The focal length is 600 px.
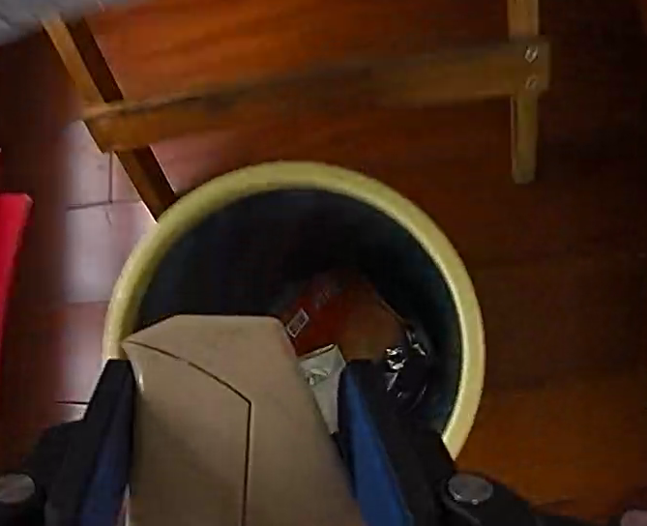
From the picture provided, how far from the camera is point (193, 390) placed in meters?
0.105

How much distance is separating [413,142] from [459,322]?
0.982ft

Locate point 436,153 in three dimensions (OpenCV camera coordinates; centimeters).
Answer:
(11.7, -11.0, 58.9)

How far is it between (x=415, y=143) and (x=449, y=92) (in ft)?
0.441

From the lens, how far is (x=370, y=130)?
0.605 meters

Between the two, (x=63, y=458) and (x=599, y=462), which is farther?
(x=599, y=462)

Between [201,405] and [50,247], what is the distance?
663 millimetres

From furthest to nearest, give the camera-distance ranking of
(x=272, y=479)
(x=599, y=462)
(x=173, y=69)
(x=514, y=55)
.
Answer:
(x=173, y=69) > (x=599, y=462) > (x=514, y=55) > (x=272, y=479)

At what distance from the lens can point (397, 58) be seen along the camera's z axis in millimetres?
445

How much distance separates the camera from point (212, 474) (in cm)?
9.7

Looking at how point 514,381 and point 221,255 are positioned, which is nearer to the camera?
point 221,255

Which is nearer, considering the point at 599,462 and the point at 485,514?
the point at 485,514

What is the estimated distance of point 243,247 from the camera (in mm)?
439

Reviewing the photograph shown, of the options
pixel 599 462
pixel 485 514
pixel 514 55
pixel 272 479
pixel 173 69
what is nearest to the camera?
pixel 485 514

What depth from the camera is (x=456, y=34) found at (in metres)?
0.610

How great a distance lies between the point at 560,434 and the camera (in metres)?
0.530

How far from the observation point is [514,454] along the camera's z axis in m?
0.537

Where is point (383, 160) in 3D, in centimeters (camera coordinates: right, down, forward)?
(6.3, -10.3, 59.9)

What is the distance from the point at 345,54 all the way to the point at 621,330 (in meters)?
0.414

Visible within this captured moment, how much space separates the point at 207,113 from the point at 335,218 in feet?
0.540

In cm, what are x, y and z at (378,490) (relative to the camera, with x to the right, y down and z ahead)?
(1.0, 3.6, 9.0)

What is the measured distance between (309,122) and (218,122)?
0.146 m

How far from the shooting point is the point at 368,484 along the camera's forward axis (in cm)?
9.5
